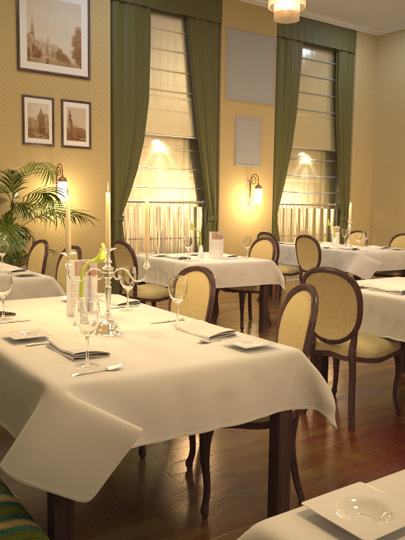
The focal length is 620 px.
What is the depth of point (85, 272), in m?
2.796
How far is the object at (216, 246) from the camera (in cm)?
637.3
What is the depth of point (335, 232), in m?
8.424
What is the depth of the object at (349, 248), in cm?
799.4
